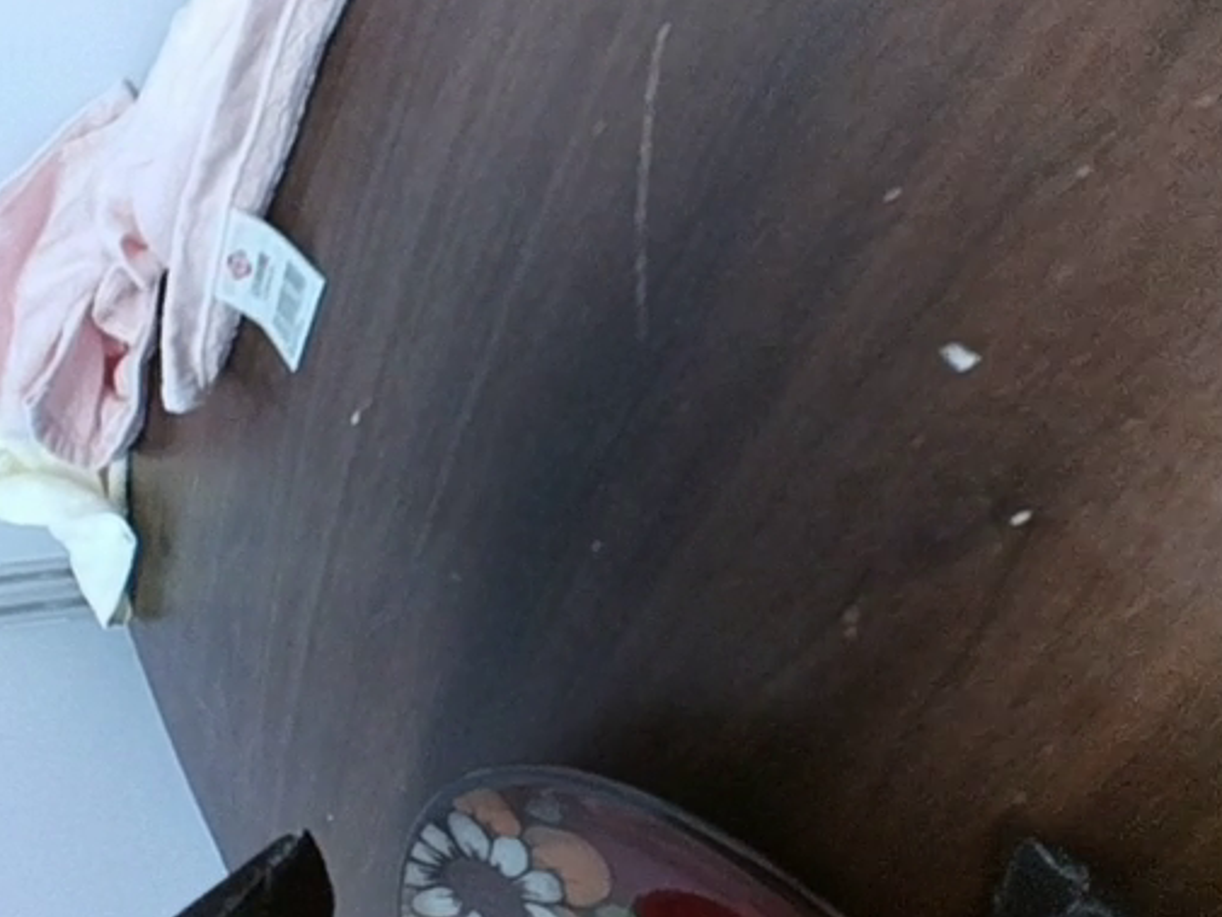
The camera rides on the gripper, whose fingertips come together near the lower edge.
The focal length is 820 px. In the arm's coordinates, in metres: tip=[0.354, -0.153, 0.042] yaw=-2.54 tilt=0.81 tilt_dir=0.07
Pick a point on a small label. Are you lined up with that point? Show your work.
Small label: pixel (267, 281)
Where the gripper would land if lowered vertically: (804, 817)
Offset right in the picture ≈ -0.181 m
Offset up in the picture ≈ 0.106 m
Picture right, in the arm's axes = (cos(yaw), sin(yaw)) = (cos(-2.54), sin(-2.54)) = (-0.824, -0.566)
Picture up, in the arm's axes = (-sin(yaw), cos(yaw)) = (0.566, -0.824)
Move = offset right × picture right + offset up × picture up = -0.181 × (-0.824, -0.566) + 0.106 × (0.566, -0.824) = (0.209, 0.015) m
New position = tip + move = (0.354, -0.153) + (0.209, 0.015) = (0.563, -0.138) m
Distance to move = √(0.209² + 0.015²) = 0.210 m
Lined up (within 0.02 m)? 0.210 ≥ 0.02, so no
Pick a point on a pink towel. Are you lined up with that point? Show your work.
Pink towel: pixel (47, 281)
Where the gripper would land if lowered vertically: (804, 817)
Offset right in the picture ≈ -0.351 m
Offset up in the picture ≈ 0.132 m
Picture right, in the arm's axes = (cos(yaw), sin(yaw)) = (cos(-2.54), sin(-2.54)) = (-0.824, -0.566)
Picture up, in the arm's axes = (-sin(yaw), cos(yaw)) = (0.566, -0.824)
Move = offset right × picture right + offset up × picture up = -0.351 × (-0.824, -0.566) + 0.132 × (0.566, -0.824) = (0.364, 0.090) m
New position = tip + move = (0.354, -0.153) + (0.364, 0.090) = (0.718, -0.063) m
Distance to move = √(0.364² + 0.090²) = 0.375 m
Lined up (within 0.02 m)? 0.375 ≥ 0.02, so no
